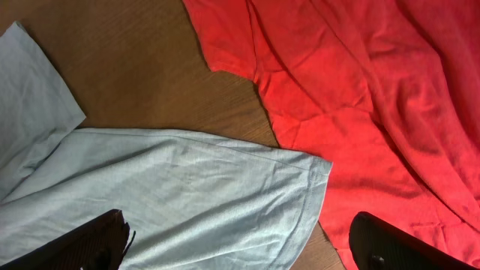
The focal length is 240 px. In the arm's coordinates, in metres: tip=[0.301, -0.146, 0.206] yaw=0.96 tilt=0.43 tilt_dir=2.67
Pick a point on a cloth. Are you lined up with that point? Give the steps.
Cloth: pixel (362, 67)
Going straight down, the gripper lands at: (249, 161)
Gap right in the image ≈ 0.133 m
Gap up in the image ≈ 0.114 m
Image right, in the arm's axes = (cos(yaw), sin(yaw)) = (cos(0.96), sin(0.96)) = (0.574, 0.819)
Image up, in the arm's axes = (-sin(yaw), cos(yaw)) = (-0.819, 0.574)
Move = gap right × image right + gap up × image up = 0.133 × (0.574, 0.819) + 0.114 × (-0.819, 0.574) = (-0.017, 0.174) m
New position = tip + move = (0.301, -0.146) + (-0.017, 0.174) = (0.284, 0.028) m
Distance to move = √((-0.017)² + 0.174²) = 0.175 m
Lined up (within 0.02 m)? 0.175 ≥ 0.02, so no
